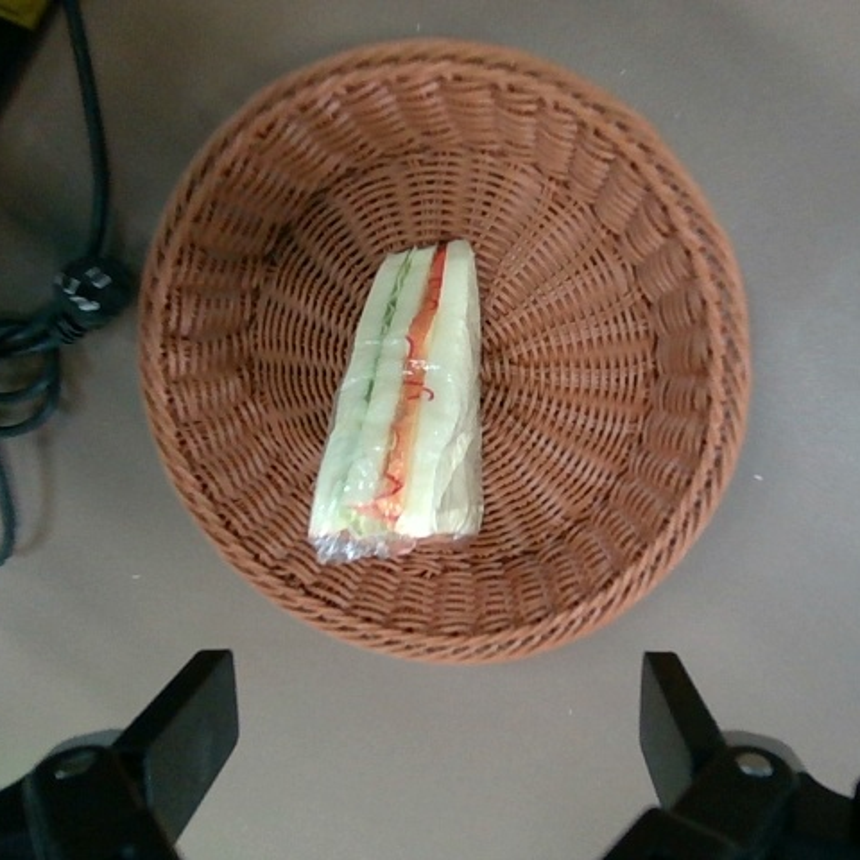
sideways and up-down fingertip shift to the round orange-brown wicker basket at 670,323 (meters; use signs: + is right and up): [0.096, 0.078]
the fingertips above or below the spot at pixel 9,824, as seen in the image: above
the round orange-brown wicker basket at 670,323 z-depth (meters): 0.330
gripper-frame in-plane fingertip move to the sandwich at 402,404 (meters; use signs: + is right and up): [-0.026, 0.046]
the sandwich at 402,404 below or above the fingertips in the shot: above
